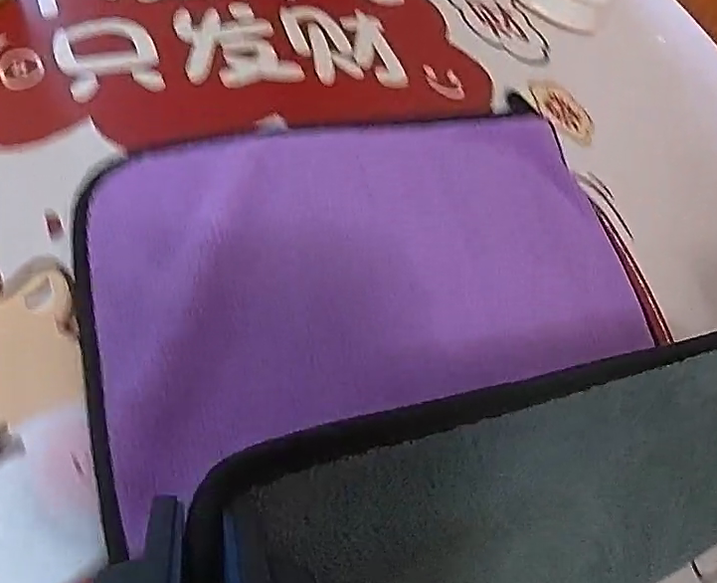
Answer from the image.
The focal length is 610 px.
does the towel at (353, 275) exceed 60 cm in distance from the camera No.
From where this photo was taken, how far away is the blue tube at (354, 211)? Not visible.
